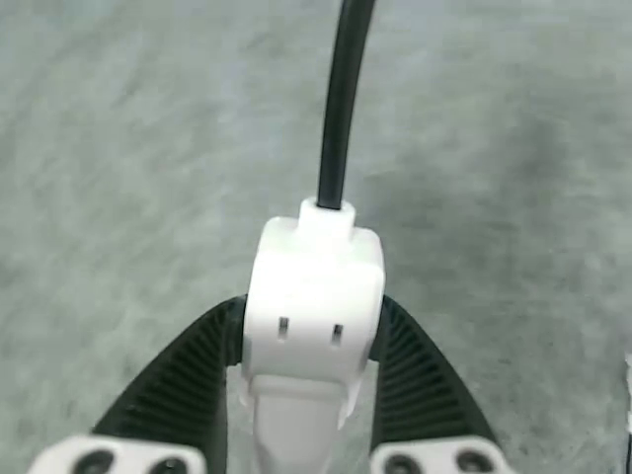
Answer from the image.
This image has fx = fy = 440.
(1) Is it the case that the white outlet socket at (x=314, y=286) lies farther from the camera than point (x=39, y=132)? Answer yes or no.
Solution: No.
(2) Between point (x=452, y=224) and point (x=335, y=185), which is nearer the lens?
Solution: Point (x=335, y=185).
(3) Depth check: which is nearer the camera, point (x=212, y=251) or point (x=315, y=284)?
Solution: Point (x=315, y=284).
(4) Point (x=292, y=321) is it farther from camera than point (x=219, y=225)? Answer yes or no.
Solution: No.
